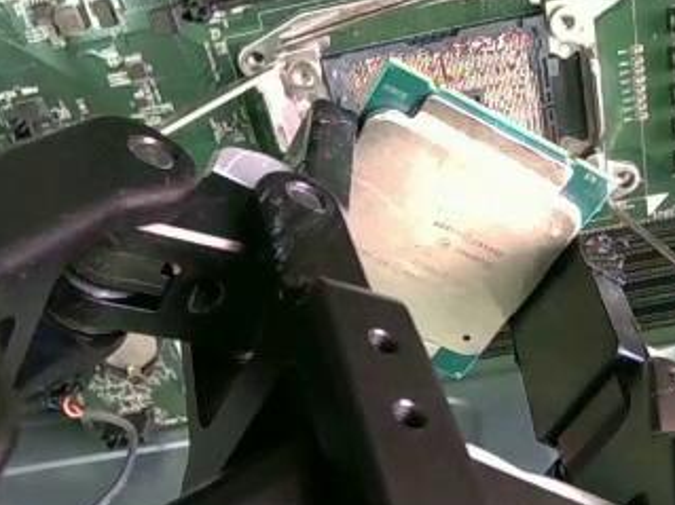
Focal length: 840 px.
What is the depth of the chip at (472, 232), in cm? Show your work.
Actual size ~ 4.2 cm
Opposite edges: (356, 137), (536, 285)
Apparent size = sqrt((536 - 356)**2 + (285 - 137)**2) = 233 px
Depth = focal length * actual size / apparent size = 840 * 4.2 / 233 = 15.1 cm
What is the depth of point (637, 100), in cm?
23.1
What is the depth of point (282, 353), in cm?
9.6
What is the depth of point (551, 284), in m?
0.149
